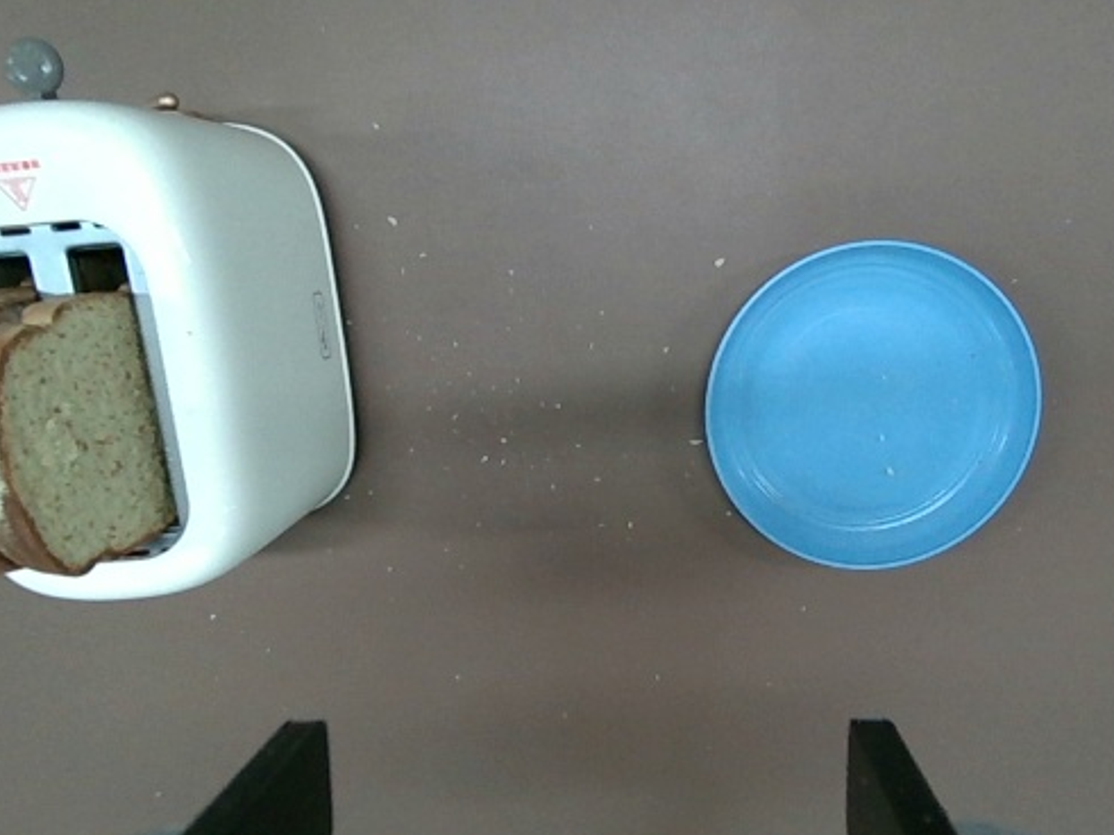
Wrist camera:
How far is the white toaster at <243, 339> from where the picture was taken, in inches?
about 15.9 in
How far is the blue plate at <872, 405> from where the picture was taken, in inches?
about 21.2 in
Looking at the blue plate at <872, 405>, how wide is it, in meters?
about 0.201 m
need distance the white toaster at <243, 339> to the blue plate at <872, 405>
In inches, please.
about 13.9 in
